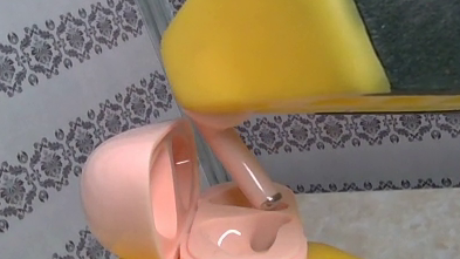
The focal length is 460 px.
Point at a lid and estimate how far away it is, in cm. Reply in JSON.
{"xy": [139, 178], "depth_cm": 7.4}
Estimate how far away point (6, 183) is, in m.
0.534
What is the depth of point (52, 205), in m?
0.580
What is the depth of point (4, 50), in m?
0.555
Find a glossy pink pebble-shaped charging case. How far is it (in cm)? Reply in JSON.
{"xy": [241, 253], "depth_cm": 7.4}
